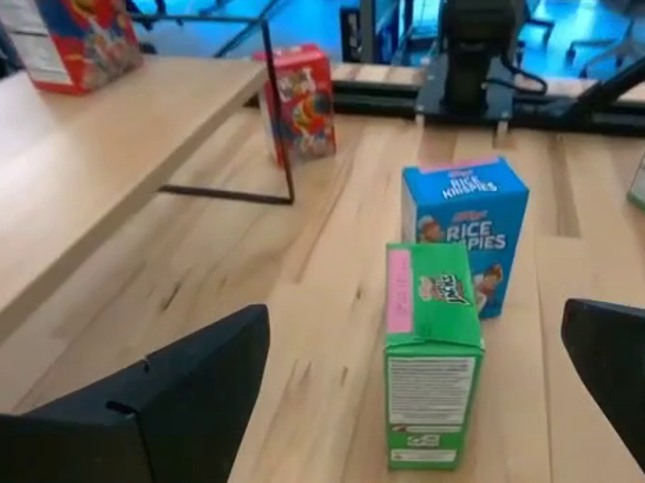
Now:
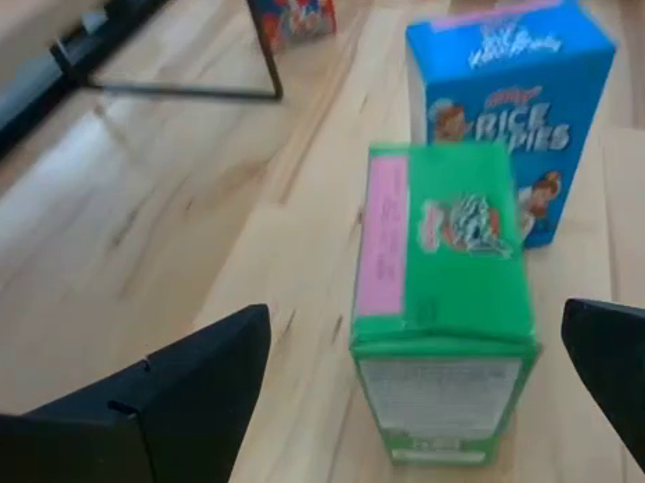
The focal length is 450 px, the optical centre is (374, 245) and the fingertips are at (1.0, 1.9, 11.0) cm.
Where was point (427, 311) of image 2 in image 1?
[425, 330]
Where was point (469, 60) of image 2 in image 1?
[444, 193]
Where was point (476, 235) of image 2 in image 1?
[450, 295]
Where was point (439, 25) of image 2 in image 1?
[424, 171]
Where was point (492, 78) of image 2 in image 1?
[457, 204]
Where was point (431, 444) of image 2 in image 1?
[420, 440]
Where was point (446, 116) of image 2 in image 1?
[428, 226]
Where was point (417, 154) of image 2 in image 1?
[415, 248]
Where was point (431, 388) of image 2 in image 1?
[424, 382]
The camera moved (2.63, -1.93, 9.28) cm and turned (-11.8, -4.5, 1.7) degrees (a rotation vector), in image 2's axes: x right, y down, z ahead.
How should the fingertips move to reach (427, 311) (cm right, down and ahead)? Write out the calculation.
Match in image 1: (425, 330)
Lens distortion: small
Without the rotation = (425, 330) rotated by (11.8, 4.5, -1.7) degrees = (461, 235)
Shift in y = 235 - 311 = -76 px
Pixels from centre = 235 - 245 = -10 px
Depth = (focal length * move down - pixels from centre * move ahead) / shift = (450 * (-1.93) - (-10) * 9.28) / (-76) = (-868.5 - (-92.8)) / (-76) = -775.7 / (-76) = 10.2 cm
Right of the camera = (x - centre x) * depth / focal length = (427 - 374) * 10.2 / 450 = 1.2 cm
Down from the camera = (y - centre y) * depth / focal length = (311 - 245) * 10.2 / 450 = 1.5 cm
From the fingertips = (right, down, depth) - fingertips = (1.2, 1.5, 10.2) - (1.0, 1.9, 11.0) = (0.2, -0.4, -0.8) cm
Is that point where the fingertips would close? yes
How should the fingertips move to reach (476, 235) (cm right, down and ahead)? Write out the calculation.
Match in image 1: (450, 295)
Lens distortion: small
Without the rotation = (450, 295) rotated by (11.8, 4.5, -1.7) degrees = (487, 199)
Shift in y = 199 - 235 = -36 px
Pixels from centre = 199 - 245 = -46 px
Depth = (focal length * move down - pixels from centre * move ahead) / shift = (450 * (-1.93) - (-46) * 9.28) / (-36) = (-868.5 - (-426.88)) / (-36) = -441.62 / (-36) = 12.3 cm
Right of the camera = (x - centre x) * depth / focal length = (476 - 374) * 12.3 / 450 = 2.8 cm
Down from the camera = (y - centre y) * depth / focal length = (235 - 245) * 12.3 / 450 = -0.3 cm
From the fingertips = (right, down, depth) - fingertips = (2.8, -0.3, 12.3) - (1.0, 1.9, 11.0) = (1.8, -2.2, 1.3) cm
Is that point where the fingertips would close? no
